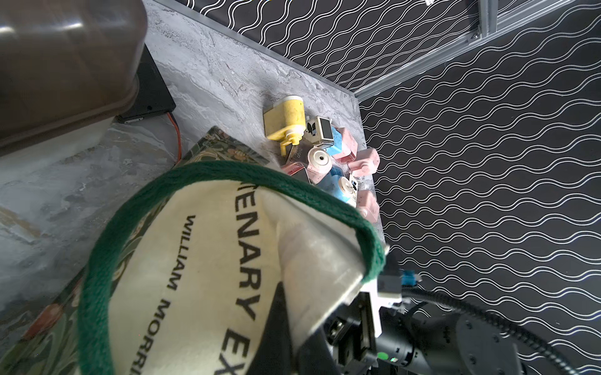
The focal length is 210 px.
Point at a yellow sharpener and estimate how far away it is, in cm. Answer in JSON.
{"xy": [285, 117], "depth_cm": 40.0}
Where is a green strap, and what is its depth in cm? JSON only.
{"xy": [347, 216], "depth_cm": 8.6}
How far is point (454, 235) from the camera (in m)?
0.676
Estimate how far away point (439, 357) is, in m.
0.213
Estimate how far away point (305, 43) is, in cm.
53.8
